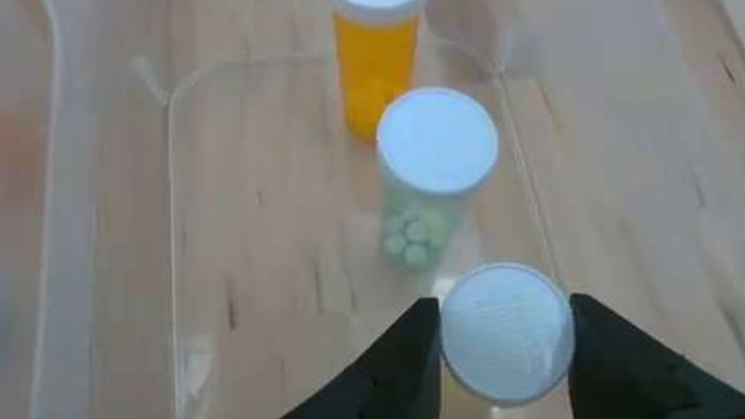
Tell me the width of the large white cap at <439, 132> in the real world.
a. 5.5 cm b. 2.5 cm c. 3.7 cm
b. 2.5 cm
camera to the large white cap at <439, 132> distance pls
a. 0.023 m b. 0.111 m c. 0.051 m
b. 0.111 m
